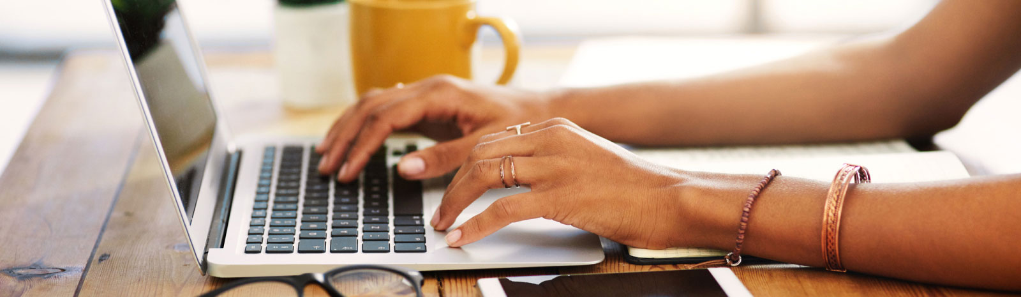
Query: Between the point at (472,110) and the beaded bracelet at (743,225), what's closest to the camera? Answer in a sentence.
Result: The beaded bracelet at (743,225) is closest.
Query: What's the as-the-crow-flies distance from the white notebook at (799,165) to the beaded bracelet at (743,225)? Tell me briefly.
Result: Somewhere around 12.7 cm.
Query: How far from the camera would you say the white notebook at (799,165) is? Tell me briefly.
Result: 75.4 cm from the camera.
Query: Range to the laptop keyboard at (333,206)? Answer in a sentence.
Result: The camera is 73.8 cm from the laptop keyboard at (333,206).
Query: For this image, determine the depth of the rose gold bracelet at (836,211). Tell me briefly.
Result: Maybe 63.2 cm.
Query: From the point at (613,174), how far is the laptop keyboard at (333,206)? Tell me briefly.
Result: About 17.7 cm, straight-line.
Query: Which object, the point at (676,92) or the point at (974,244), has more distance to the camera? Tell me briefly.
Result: Farther: the point at (676,92)
